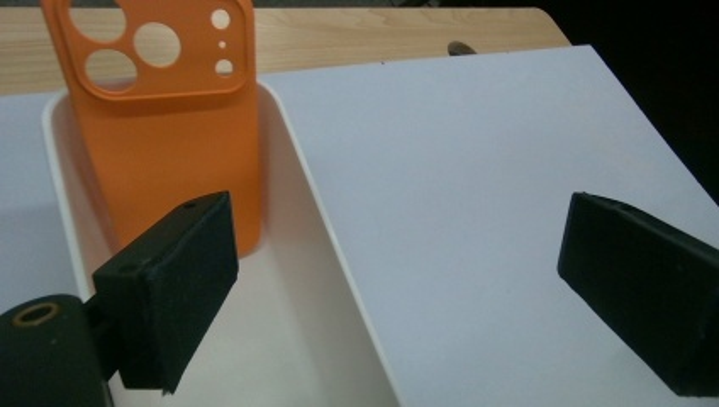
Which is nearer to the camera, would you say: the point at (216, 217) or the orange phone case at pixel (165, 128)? Going with the point at (216, 217).
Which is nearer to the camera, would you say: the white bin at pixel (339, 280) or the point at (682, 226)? Going with the white bin at pixel (339, 280).
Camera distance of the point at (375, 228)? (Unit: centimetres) Approximately 29.1 centimetres.
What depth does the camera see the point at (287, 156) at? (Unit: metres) Approximately 0.189 metres.
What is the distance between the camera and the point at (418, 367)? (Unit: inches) I'd say 10.0 inches.
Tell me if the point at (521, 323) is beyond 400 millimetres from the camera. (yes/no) no
